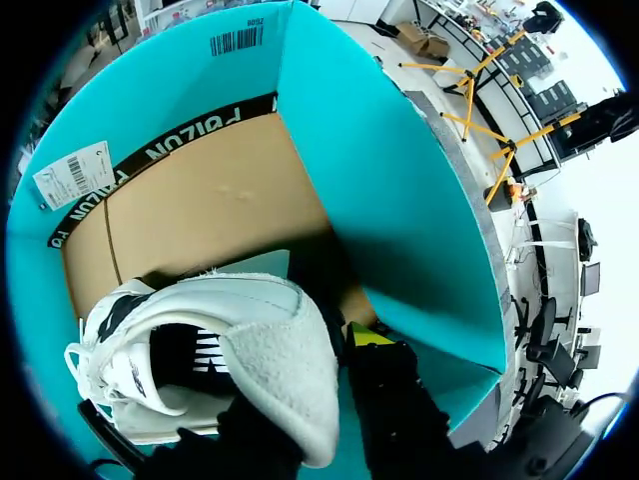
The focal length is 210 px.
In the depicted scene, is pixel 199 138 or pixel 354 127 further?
pixel 199 138

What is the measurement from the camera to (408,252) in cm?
11.9

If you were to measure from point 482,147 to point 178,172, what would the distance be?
2.29 metres

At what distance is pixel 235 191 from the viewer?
0.19 meters

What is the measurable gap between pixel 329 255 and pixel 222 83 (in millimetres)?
198

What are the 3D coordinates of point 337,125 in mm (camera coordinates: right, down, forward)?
(2, -78, 120)

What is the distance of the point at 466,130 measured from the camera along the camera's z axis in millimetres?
1351

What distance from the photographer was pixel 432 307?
0.12 metres

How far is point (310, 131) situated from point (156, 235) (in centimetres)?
18.5

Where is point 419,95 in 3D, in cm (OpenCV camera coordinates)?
(16.1, -28.3, 29.6)

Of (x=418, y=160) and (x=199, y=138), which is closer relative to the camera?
(x=418, y=160)

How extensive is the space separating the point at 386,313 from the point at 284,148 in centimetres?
19.6

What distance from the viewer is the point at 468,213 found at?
7.0cm

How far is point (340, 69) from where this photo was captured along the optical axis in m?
0.09

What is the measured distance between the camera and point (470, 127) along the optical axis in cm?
151.3

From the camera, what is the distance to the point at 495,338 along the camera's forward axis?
74 millimetres

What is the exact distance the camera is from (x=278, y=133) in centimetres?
20.3

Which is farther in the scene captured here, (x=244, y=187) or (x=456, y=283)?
(x=244, y=187)

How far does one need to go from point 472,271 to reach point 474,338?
44mm

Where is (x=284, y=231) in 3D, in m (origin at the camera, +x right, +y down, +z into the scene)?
(-0.048, -0.014, 0.196)

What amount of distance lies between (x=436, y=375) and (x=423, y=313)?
44mm
